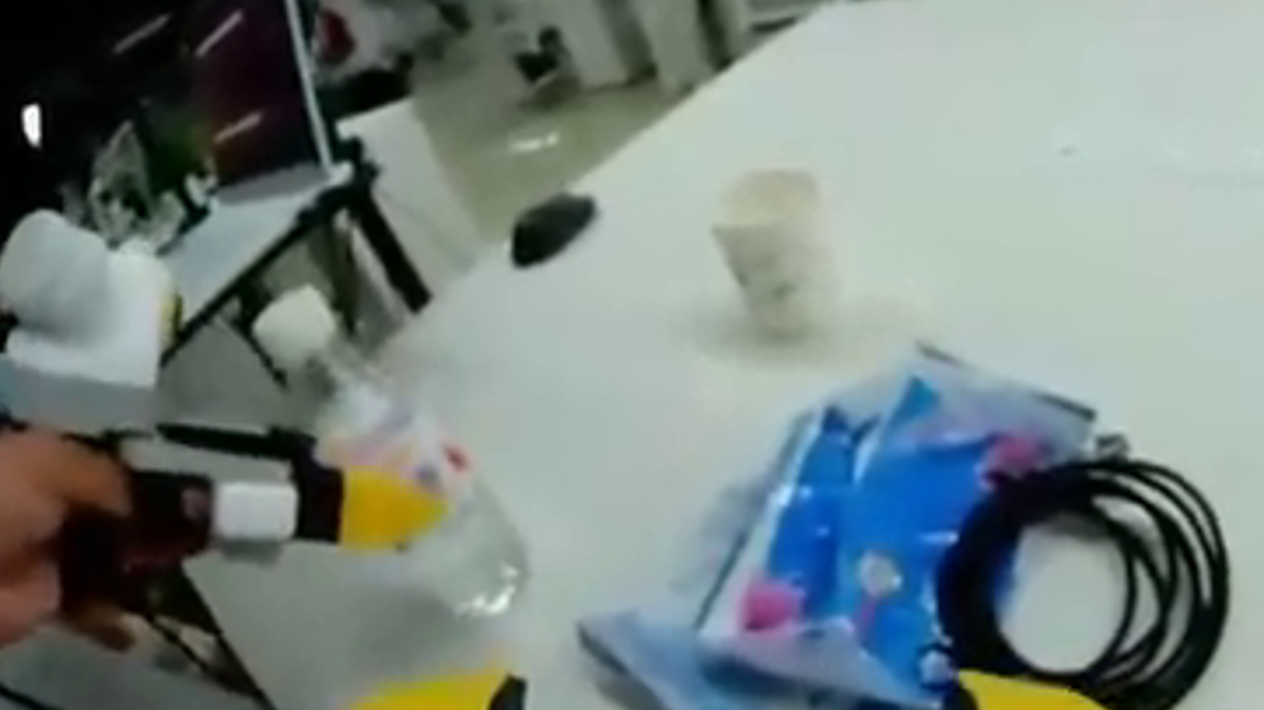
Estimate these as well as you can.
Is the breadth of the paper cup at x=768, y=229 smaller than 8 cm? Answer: Yes.
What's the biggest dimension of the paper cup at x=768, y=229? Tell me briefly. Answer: Maybe 9.8 cm.
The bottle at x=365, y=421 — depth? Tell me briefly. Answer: Close to 27.1 cm.
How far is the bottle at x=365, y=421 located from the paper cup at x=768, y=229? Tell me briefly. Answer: Around 22.3 cm, point to point.
